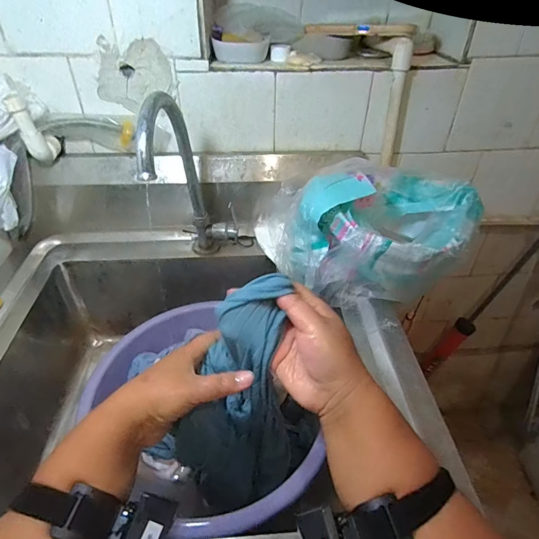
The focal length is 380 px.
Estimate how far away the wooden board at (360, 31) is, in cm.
57.8
